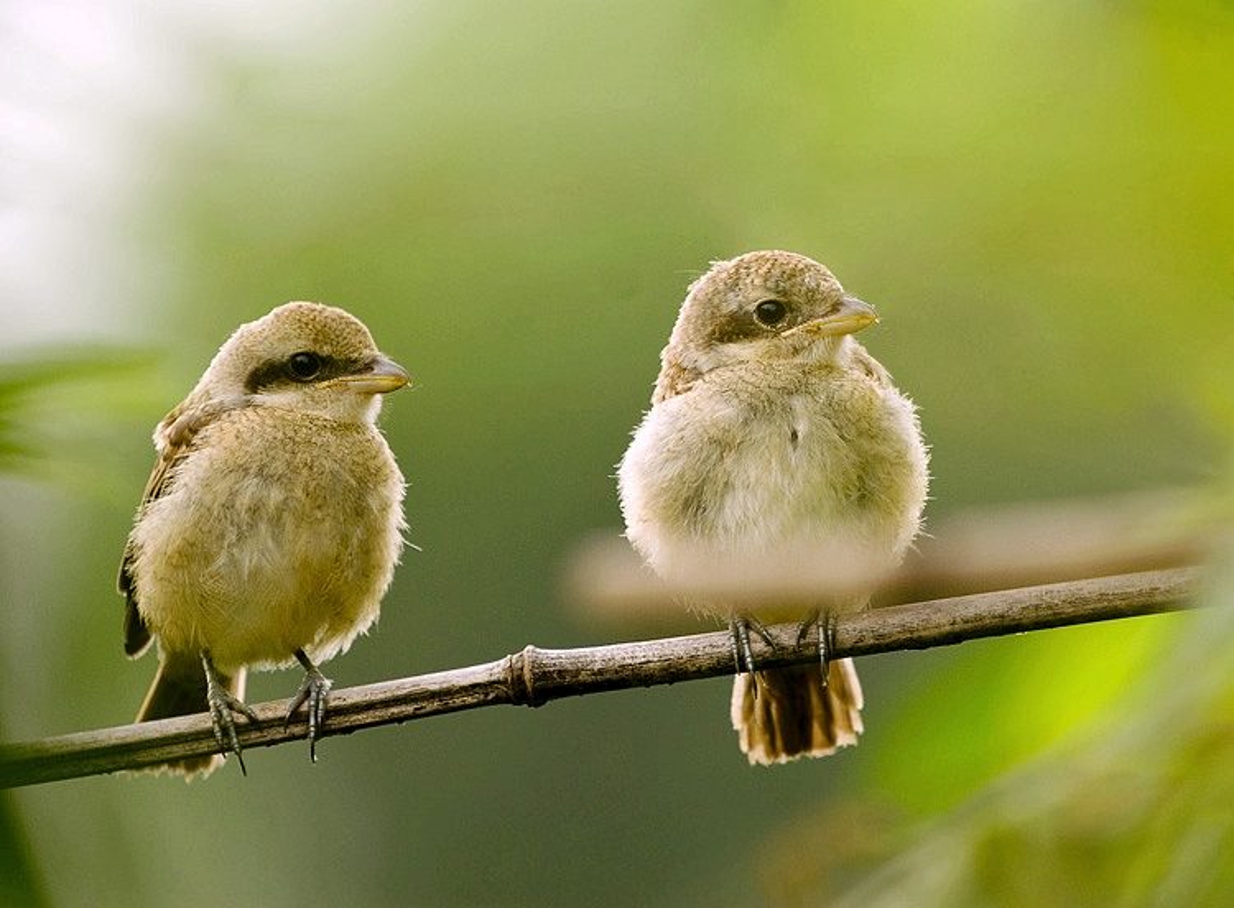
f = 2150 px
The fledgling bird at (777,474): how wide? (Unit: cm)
It measures about 5.9 cm.

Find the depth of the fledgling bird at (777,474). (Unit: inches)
Close to 16.0 in.

